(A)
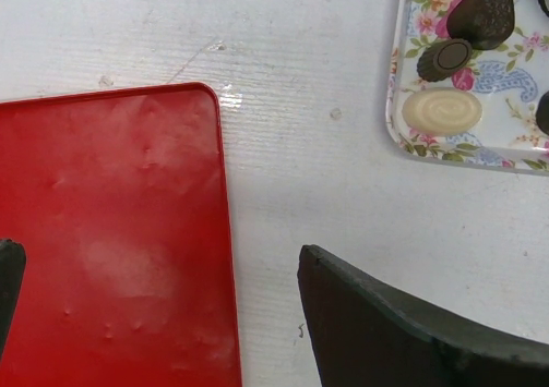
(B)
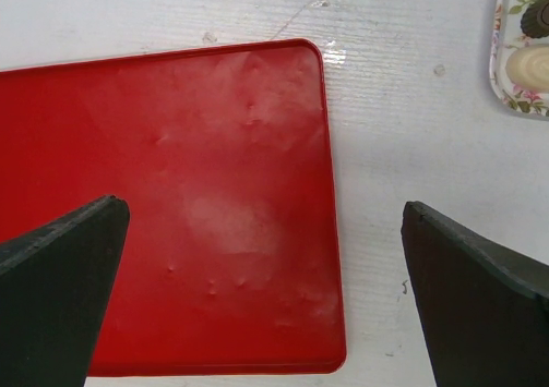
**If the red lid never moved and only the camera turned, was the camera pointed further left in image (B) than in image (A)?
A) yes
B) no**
A)

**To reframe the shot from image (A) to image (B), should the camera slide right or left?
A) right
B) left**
B)

